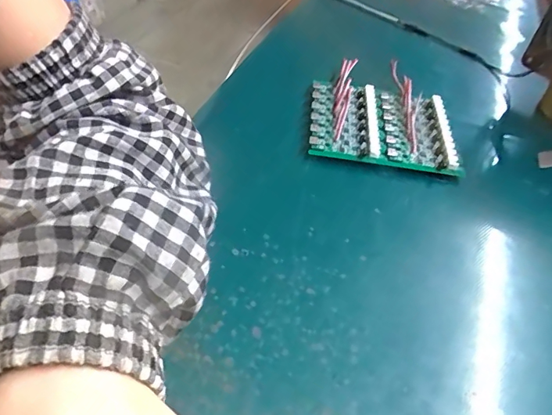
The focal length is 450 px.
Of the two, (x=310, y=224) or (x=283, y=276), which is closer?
(x=283, y=276)

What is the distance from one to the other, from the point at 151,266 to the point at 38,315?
0.139ft

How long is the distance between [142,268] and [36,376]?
5.2cm

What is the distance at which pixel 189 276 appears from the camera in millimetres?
191

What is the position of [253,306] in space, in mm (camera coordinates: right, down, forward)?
(-13, 59, 266)

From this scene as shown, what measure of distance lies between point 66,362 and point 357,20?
0.529 meters

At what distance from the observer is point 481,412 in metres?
0.235

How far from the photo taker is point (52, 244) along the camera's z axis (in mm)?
170

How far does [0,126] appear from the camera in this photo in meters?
0.268

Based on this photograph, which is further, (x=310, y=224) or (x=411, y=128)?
(x=411, y=128)

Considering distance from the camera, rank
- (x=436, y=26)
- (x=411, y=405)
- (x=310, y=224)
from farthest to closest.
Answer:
(x=436, y=26), (x=310, y=224), (x=411, y=405)

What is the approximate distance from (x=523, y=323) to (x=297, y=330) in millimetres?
138

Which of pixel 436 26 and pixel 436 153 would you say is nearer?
pixel 436 153

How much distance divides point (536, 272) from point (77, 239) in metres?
0.285

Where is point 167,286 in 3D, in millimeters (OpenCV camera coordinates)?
(-44, 32, 184)

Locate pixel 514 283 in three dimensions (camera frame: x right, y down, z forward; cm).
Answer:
(15.4, 4.9, 29.0)

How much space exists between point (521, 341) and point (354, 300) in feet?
0.327

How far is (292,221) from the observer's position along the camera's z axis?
1.034 ft

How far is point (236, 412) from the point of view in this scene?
227 millimetres

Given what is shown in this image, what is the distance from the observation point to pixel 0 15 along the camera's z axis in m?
0.218

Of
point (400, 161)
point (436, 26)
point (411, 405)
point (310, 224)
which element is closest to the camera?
point (411, 405)

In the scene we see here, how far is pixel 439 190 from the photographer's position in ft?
1.131

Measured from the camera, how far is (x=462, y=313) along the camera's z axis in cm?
27.2
